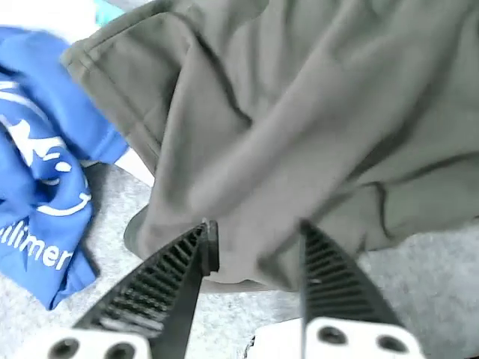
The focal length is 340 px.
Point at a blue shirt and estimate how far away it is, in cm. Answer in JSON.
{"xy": [37, 158], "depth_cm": 23.3}
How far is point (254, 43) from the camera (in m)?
0.247
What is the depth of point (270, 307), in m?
0.253
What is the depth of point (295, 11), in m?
0.242
